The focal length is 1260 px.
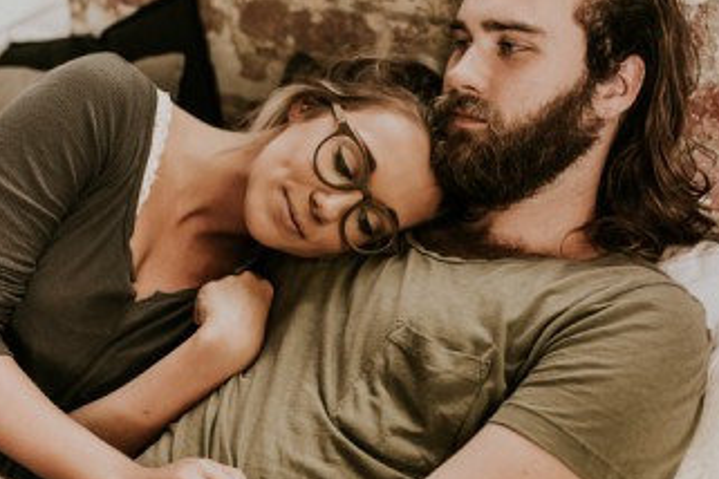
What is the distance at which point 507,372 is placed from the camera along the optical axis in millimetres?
1366

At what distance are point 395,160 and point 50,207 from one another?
0.41m

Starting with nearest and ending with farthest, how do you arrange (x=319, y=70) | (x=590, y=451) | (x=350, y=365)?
1. (x=590, y=451)
2. (x=350, y=365)
3. (x=319, y=70)

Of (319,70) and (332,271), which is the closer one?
(332,271)

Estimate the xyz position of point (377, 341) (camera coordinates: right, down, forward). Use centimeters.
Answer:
(2, 12, 143)

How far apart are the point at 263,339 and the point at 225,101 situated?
661mm

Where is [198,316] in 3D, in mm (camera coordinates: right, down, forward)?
(-195, 93, 1516)

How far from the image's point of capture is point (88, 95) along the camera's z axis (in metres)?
1.45

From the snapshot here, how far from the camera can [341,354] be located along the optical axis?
1.45m

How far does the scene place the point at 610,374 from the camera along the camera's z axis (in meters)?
1.25

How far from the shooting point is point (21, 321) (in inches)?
58.5

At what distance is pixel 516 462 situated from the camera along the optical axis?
1.21m

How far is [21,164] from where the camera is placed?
1423mm

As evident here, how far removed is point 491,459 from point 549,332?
0.19 m

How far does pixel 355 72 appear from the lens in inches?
64.6

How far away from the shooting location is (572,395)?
49.0 inches

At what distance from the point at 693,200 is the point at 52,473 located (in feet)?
2.75

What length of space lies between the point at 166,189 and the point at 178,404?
0.88 ft

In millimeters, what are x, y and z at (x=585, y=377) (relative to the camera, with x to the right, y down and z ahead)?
(224, 137, 1255)

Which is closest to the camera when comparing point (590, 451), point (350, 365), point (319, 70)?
point (590, 451)

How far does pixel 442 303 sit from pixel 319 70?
0.53 metres
